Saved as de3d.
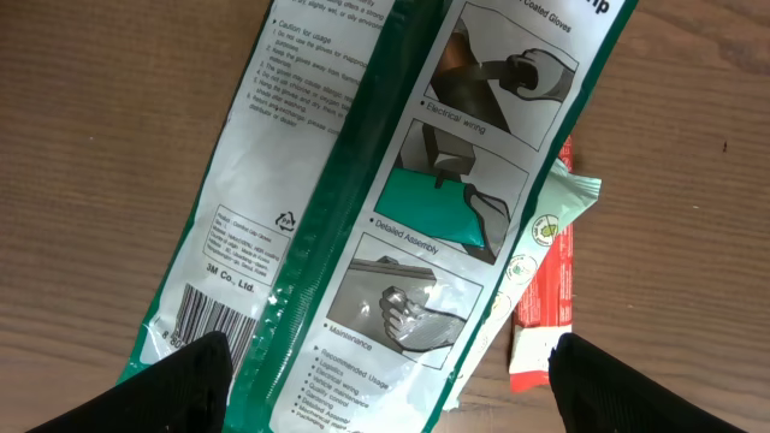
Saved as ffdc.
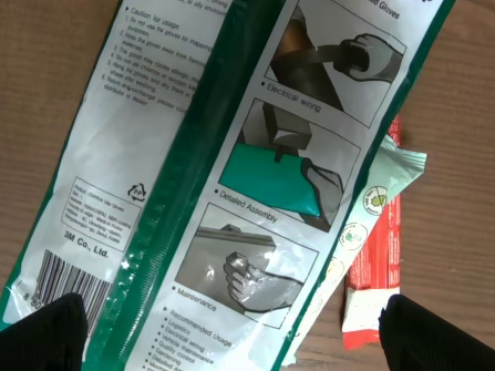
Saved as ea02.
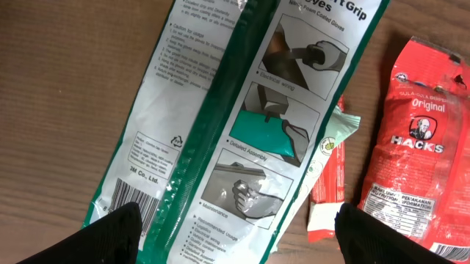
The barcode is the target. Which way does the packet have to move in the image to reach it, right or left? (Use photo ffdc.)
left
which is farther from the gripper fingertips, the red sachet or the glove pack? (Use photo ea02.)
the red sachet
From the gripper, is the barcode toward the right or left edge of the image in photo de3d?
left
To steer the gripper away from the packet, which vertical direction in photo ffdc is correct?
up
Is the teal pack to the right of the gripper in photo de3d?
no
